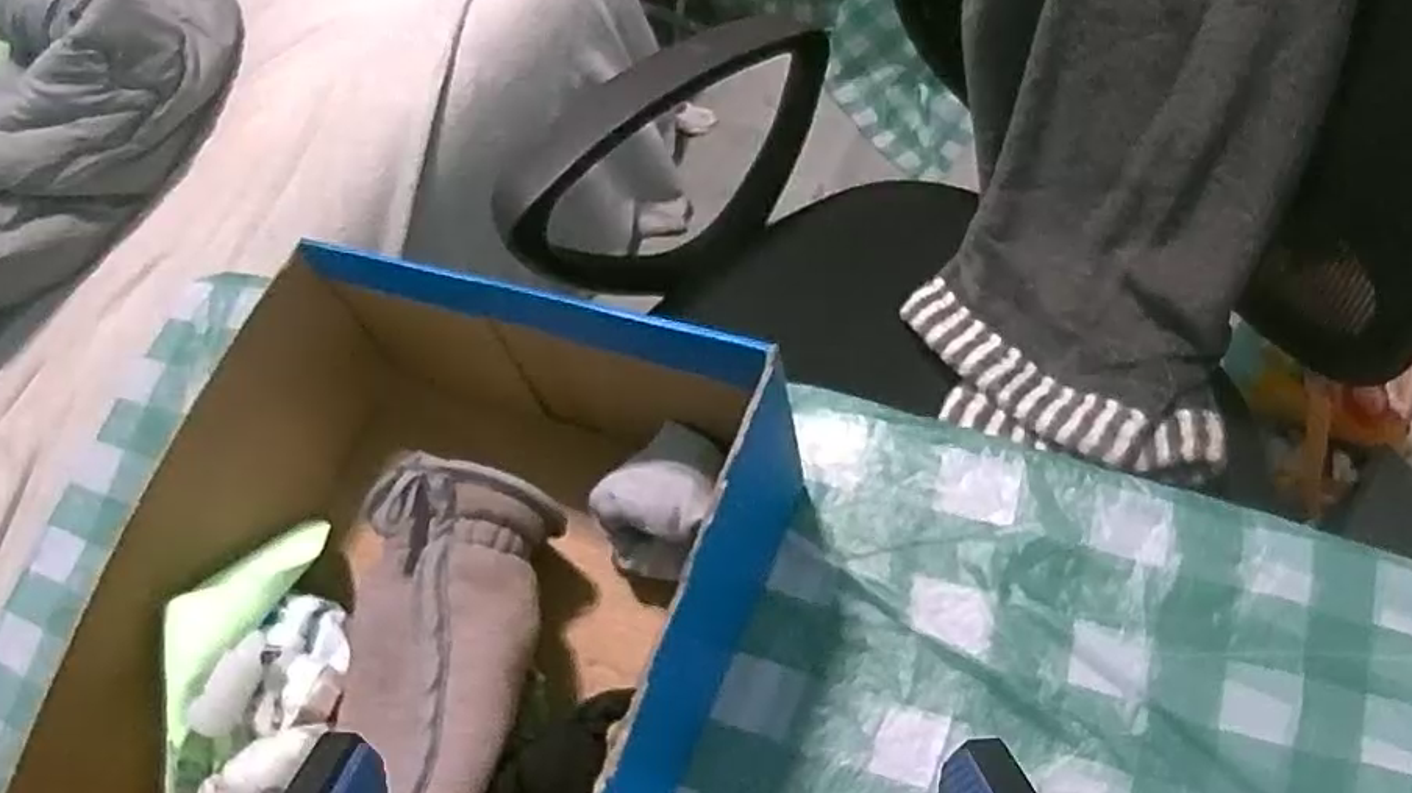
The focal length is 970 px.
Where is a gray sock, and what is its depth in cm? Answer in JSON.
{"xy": [652, 504], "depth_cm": 36.8}
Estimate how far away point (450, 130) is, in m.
1.00
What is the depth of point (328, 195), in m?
0.94
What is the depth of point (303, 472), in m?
0.44
